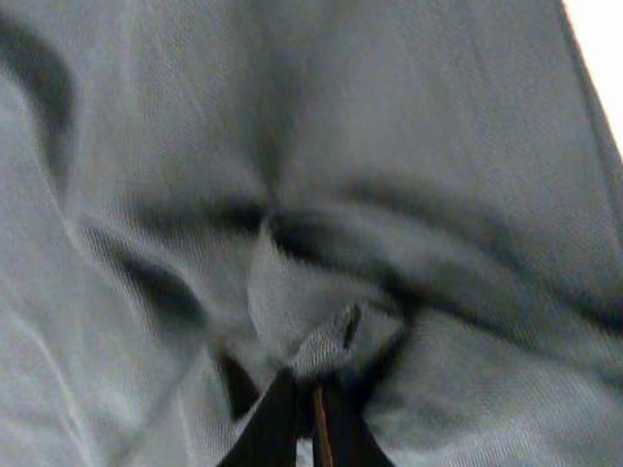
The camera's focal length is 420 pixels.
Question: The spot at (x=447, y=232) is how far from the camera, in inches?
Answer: roughly 4.0 in

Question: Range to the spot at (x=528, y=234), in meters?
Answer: roughly 0.096 m

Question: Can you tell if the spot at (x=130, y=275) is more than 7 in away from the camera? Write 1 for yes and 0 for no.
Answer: 0

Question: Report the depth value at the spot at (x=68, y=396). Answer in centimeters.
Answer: roughly 16.1 cm

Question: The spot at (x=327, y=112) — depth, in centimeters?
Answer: roughly 9.9 cm

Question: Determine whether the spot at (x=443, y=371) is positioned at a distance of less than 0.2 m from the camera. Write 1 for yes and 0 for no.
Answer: 1

